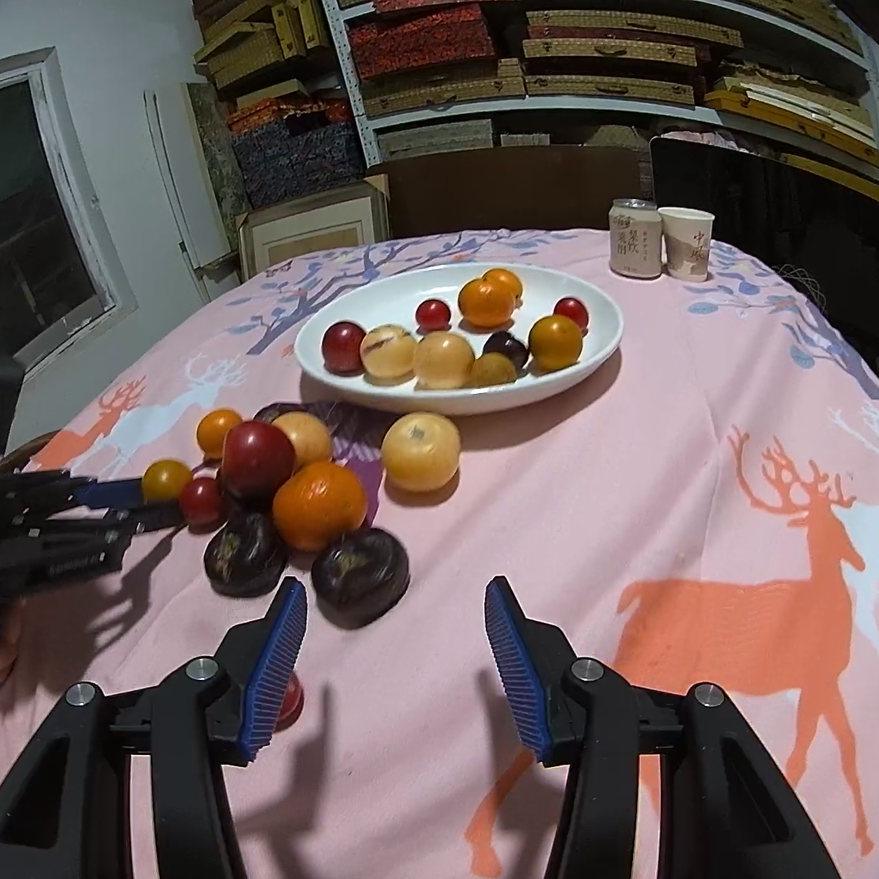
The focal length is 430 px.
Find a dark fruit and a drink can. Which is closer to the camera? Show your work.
Dark fruit: at (359, 575), depth ≈ 17.3 cm
Drink can: at (634, 237), depth ≈ 37.5 cm
Compare the depths: 17.3 < 37.5
Closer to the camera: dark fruit
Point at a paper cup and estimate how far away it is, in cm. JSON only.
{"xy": [686, 242], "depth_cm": 35.7}
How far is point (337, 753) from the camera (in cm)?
13.4
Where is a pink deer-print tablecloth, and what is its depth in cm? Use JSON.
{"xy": [711, 491], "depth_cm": 16.8}
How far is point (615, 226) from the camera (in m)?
0.385
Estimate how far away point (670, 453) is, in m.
0.203
